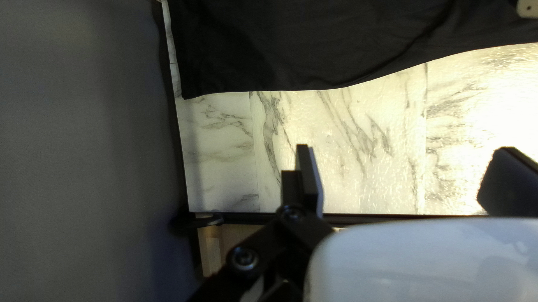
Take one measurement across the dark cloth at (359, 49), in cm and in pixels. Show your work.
Real size: about 51.3 cm
Opposite edges: (176, 49), (475, 49)
Size in pixels = 475 - 176 = 299 px
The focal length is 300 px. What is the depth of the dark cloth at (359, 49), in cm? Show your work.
Depth = focal length * real size / size in pixels = 300 * 51.3 / 299 = 51.5 cm
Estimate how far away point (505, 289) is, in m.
0.06
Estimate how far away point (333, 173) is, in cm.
56.5
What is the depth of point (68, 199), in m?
0.41
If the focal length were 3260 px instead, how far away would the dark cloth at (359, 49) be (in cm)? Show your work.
Depth = focal length * real size / size in pixels = 3260 * 51.3 / 299 = 559.3 cm
